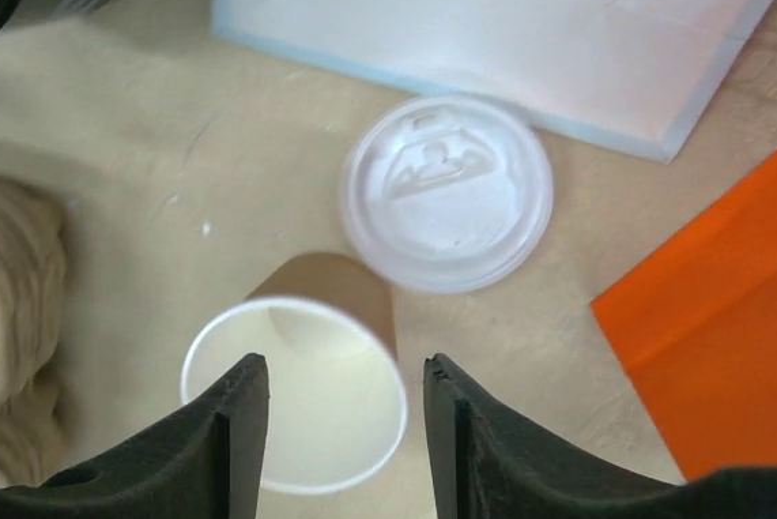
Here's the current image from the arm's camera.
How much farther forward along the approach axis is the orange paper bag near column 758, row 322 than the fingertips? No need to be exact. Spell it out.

Four centimetres.

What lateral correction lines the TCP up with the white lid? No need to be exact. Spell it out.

Right five centimetres.

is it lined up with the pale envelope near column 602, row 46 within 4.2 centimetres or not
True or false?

False.

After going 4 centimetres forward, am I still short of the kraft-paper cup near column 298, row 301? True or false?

True.

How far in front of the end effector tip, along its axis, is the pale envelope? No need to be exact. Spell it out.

Fourteen centimetres.

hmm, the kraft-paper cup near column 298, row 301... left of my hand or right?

Left.

